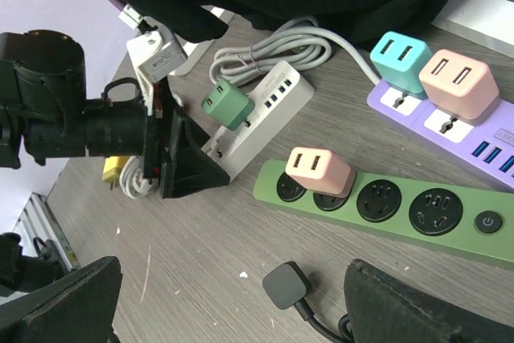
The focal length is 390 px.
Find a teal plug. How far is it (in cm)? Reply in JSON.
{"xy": [401, 54], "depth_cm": 28.7}
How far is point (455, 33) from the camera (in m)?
0.341
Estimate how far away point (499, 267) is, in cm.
26.6
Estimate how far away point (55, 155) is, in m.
0.378
